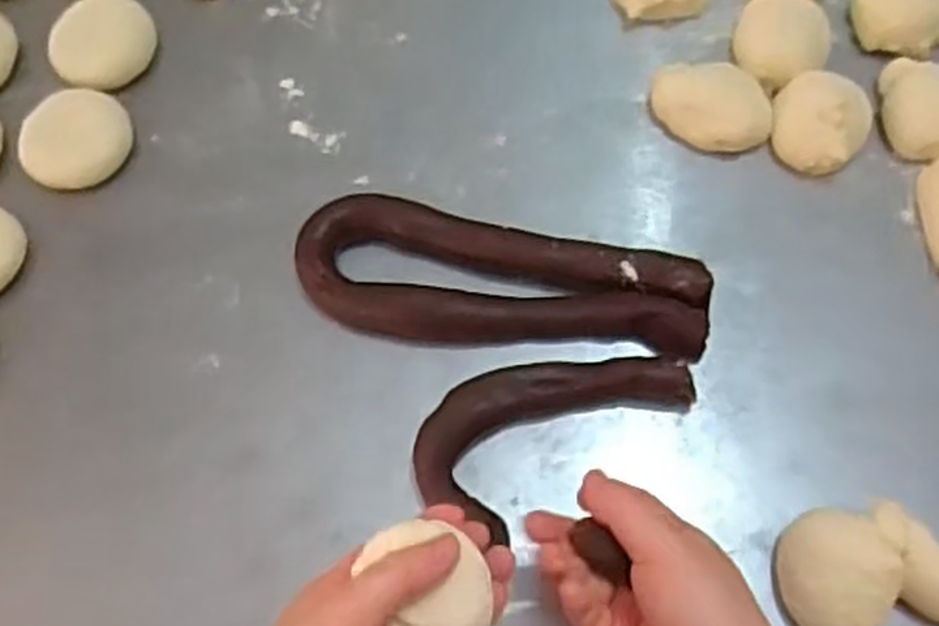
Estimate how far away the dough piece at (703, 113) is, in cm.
61.4
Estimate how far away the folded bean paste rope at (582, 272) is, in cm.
57.9
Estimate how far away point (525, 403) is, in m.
0.525
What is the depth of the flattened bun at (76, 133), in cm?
61.9
